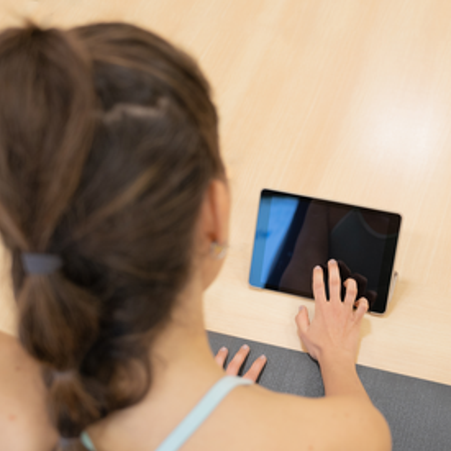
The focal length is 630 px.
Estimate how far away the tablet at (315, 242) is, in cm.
88.0
